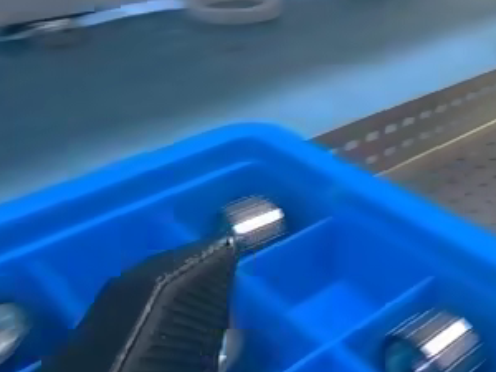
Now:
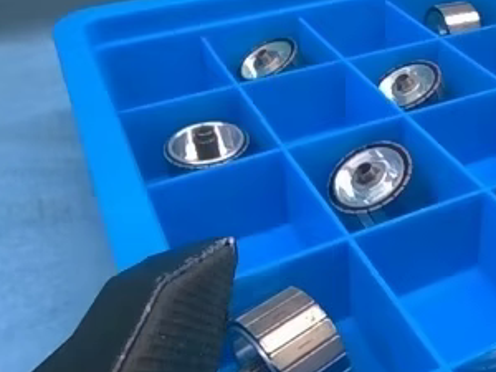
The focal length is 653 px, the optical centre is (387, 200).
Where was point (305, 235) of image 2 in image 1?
out of view
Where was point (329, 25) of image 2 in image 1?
[80, 260]
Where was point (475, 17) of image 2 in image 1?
[275, 216]
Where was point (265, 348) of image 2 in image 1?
out of view
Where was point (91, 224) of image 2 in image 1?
out of view
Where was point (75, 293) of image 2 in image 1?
out of view
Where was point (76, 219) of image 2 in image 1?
out of view
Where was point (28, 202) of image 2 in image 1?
out of view
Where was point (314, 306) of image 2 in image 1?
out of view
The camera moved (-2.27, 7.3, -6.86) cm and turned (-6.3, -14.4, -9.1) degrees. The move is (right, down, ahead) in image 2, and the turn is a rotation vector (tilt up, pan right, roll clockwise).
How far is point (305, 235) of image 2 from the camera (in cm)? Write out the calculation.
Match in image 1: out of view, so can't triangulate
Depth by eye ≈ 24.3 cm
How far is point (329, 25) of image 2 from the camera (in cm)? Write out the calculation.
Match in image 1: (80, 260)
Lens distortion: small
Corrected for the turn = (80, 260) rotated by (6.3, 14.4, 9.1) degrees = (263, 153)
Shift in y = 153 - 25 = 128 px
Pixels from centre = 153 - 200 = -47 px
Depth = (focal length * move down - pixels from centre * move ahead) / shift = (653 * 7.3 - (-47) * (-6.86)) / 128 = (4766.9 - 322.42) / 128 = 4444.48 / 128 = 34.7 cm
